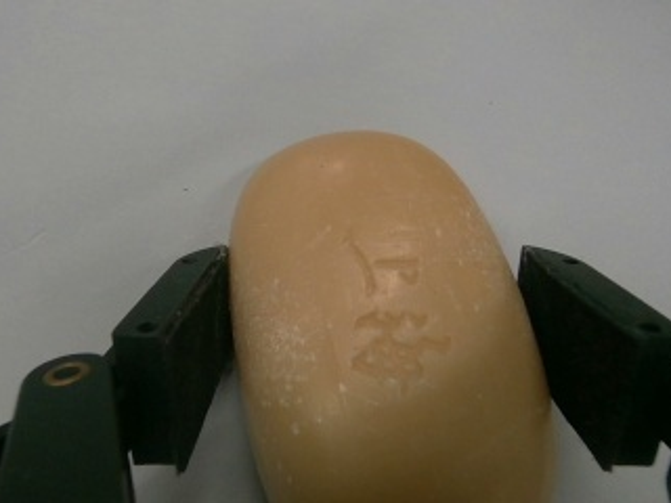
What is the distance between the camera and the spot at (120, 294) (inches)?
Its depth is about 4.2 in.
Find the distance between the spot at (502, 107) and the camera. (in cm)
That's 13.6 cm.
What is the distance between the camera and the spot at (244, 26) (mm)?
The camera is 146 mm from the spot at (244, 26).
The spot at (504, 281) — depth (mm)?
80 mm, roughly.
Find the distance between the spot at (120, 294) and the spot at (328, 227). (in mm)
They're about 59 mm apart.
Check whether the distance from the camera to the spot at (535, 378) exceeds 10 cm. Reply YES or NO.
NO
